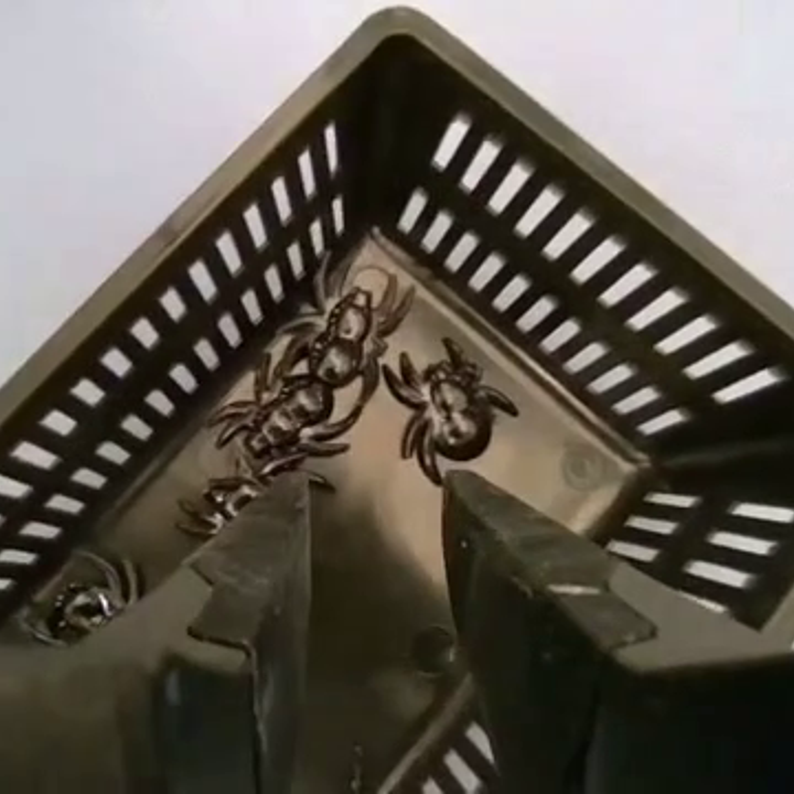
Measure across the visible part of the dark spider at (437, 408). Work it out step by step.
Actual size ≈ 2.6 cm
Opposite edges: (400, 368), (480, 454)
Apparent size = √((480 − 400)² + (454 − 368)²) = 117 px
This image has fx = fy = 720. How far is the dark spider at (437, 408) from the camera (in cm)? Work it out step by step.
Distance from the camera = focal length × actual size ÷ apparent size = 720 × 2.6 ÷ 117 = 16.0 cm
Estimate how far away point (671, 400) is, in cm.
14.2
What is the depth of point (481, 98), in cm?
12.1
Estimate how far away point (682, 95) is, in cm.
18.0
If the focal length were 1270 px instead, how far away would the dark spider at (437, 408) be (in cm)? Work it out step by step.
Distance from the camera = focal length × actual size ÷ apparent size = 1270 × 2.6 ÷ 117 = 28.2 cm
